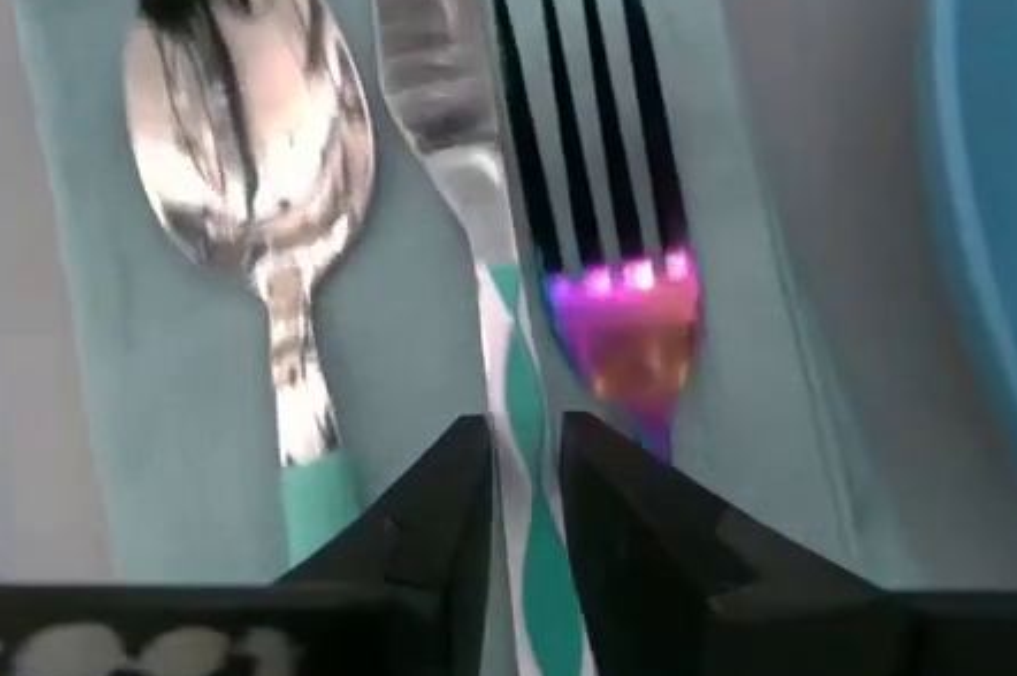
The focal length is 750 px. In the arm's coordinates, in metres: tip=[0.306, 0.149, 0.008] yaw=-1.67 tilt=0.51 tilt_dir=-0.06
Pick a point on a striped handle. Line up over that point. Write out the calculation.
Striped handle: pixel (541, 587)
Where the gripper would land: (528, 447)
Offset right in the picture ≈ 0.001 m
Offset up in the picture ≈ -0.021 m
Picture right, in the arm's axes = (cos(yaw), sin(yaw)) = (cos(-1.67), sin(-1.67)) = (-0.099, -0.995)
Picture up, in the arm's axes = (-sin(yaw), cos(yaw)) = (0.995, -0.099)
Move = offset right * picture right + offset up * picture up = 0.001 * (-0.099, -0.995) + (-0.021) * (0.995, -0.099) = (-0.021, 0.001) m
New position = tip + move = (0.306, 0.149) + (-0.021, 0.001) = (0.285, 0.150) m
Length of the move = sqrt((-0.021)^2 + 0.001^2) = 0.021 m
Lined up before the move (within 0.02 m)? 0.021 >= 0.02, so no
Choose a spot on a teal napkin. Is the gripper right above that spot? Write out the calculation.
Teal napkin: pixel (169, 320)
Where the gripper would land: (528, 447)
Offset right in the picture ≈ -0.061 m
Offset up in the picture ≈ 0.022 m
Picture right, in the arm's axes = (cos(yaw), sin(yaw)) = (cos(-1.67), sin(-1.67)) = (-0.099, -0.995)
Picture up, in the arm's axes = (-sin(yaw), cos(yaw)) = (0.995, -0.099)
Move = offset right * picture right + offset up * picture up = -0.061 * (-0.099, -0.995) + 0.022 * (0.995, -0.099) = (0.028, 0.059) m
New position = tip + move = (0.306, 0.149) + (0.028, 0.059) = (0.334, 0.208) m
Length of the move = sqrt(0.028^2 + 0.059^2) = 0.065 m
Lined up (within 0.02 m)? 0.065 >= 0.02, so no
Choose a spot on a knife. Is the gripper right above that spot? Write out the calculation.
Knife: pixel (429, 19)
Where the gripper would land: (528, 447)
Offset right in the picture ≈ -0.016 m
Offset up in the picture ≈ 0.074 m
Picture right, in the arm's axes = (cos(yaw), sin(yaw)) = (cos(-1.67), sin(-1.67)) = (-0.099, -0.995)
Picture up, in the arm's axes = (-sin(yaw), cos(yaw)) = (0.995, -0.099)
Move = offset right * picture right + offset up * picture up = -0.016 * (-0.099, -0.995) + 0.074 * (0.995, -0.099) = (0.075, 0.009) m
New position = tip + move = (0.306, 0.149) + (0.075, 0.009) = (0.381, 0.158) m
Length of the move = sqrt(0.075^2 + 0.009^2) = 0.076 m
Lined up (within 0.02 m)? 0.076 >= 0.02, so no
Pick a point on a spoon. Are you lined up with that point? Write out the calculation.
Spoon: pixel (245, 100)
Where the gripper would land: (528, 447)
Offset right in the picture ≈ -0.047 m
Offset up in the picture ≈ 0.058 m
Picture right, in the arm's axes = (cos(yaw), sin(yaw)) = (cos(-1.67), sin(-1.67)) = (-0.099, -0.995)
Picture up, in the arm's axes = (-sin(yaw), cos(yaw)) = (0.995, -0.099)
Move = offset right * picture right + offset up * picture up = -0.047 * (-0.099, -0.995) + 0.058 * (0.995, -0.099) = (0.062, 0.041) m
New position = tip + move = (0.306, 0.149) + (0.062, 0.041) = (0.368, 0.190) m
Length of the move = sqrt(0.062^2 + 0.041^2) = 0.074 m
Lined up (within 0.02 m)? 0.074 >= 0.02, so no
